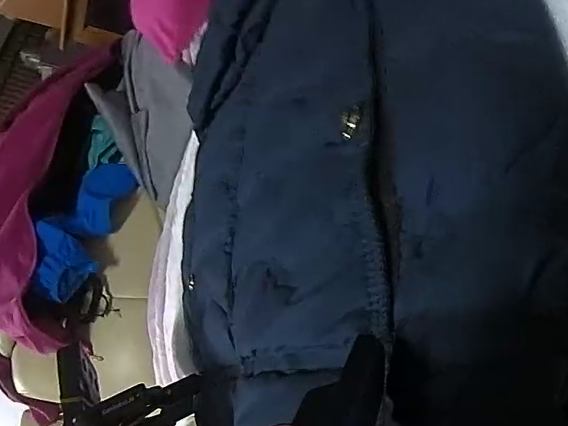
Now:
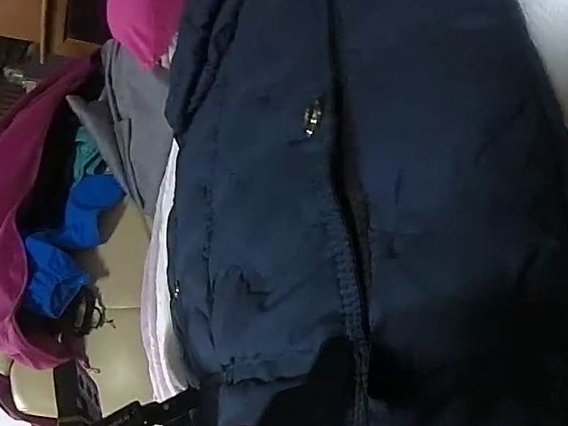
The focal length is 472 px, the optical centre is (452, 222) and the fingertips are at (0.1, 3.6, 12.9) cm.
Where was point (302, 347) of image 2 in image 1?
[326, 342]
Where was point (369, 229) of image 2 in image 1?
[400, 231]
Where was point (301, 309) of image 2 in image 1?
[328, 306]
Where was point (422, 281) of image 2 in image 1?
[444, 283]
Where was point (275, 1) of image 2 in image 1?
[312, 5]
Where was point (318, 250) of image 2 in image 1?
[348, 249]
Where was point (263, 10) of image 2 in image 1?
[299, 13]
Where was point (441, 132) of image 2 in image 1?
[480, 141]
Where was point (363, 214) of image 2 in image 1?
[395, 216]
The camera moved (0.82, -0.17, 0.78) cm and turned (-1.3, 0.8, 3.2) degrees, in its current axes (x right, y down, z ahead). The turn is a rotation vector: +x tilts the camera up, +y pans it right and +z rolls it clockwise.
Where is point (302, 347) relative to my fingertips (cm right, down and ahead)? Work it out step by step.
In image 1: (326, 342)
Lens distortion: too large to triangulate
Depth by eye ≈ 14.3 cm
Right of the camera ≈ -4.8 cm
Down from the camera ≈ 4.0 cm
Offset = (right, down, depth) - fingertips = (-4.8, 4.0, 14.3) - (0.1, 3.6, 12.9) = (-4.9, 0.4, 1.4) cm
Between the fingers? maybe
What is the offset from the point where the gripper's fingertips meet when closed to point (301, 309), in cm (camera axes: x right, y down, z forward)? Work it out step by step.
In image 1: (328, 306)
Lens distortion: too large to triangulate
Depth by eye ≈ 14.7 cm
Right of the camera ≈ -4.9 cm
Down from the camera ≈ 2.9 cm
Offset = (right, down, depth) - fingertips = (-4.9, 2.9, 14.7) - (0.1, 3.6, 12.9) = (-5.0, -0.7, 1.8) cm
Between the fingers? no
